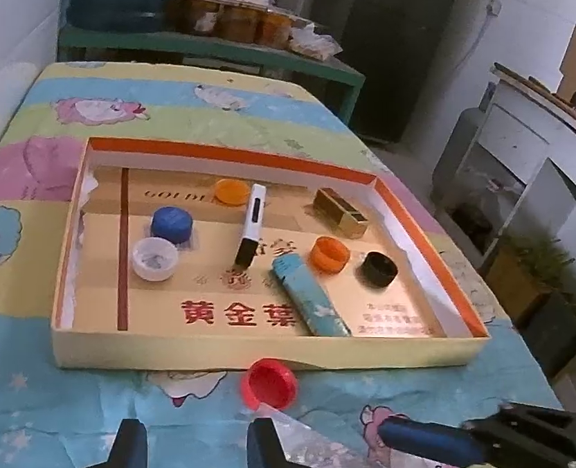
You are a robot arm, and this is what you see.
Work out whether the light blue bar located at column 309, row 298 or the shallow cardboard tray located at column 275, row 354 is the more distant one.
A) the light blue bar B) the shallow cardboard tray
Answer: A) the light blue bar
What's the depth of the white stick located at column 250, row 226 in this frame?
A) 30.3 centimeters B) 94.0 centimeters C) 17.2 centimeters D) 53.4 centimeters
Answer: A) 30.3 centimeters
Tell me the distance from the viewpoint to the gold box located at column 340, row 212.
A) 24.7 centimeters B) 62.7 centimeters C) 99.8 centimeters D) 39.4 centimeters
Answer: D) 39.4 centimeters
Tell me the distance between the camera and the spot at pixel column 337, row 154.
A) 39.1 centimeters B) 56.9 centimeters
Answer: B) 56.9 centimeters
Say the depth of the green bench located at column 205, row 46.
A) 97.7 centimeters B) 57.9 centimeters
Answer: A) 97.7 centimeters
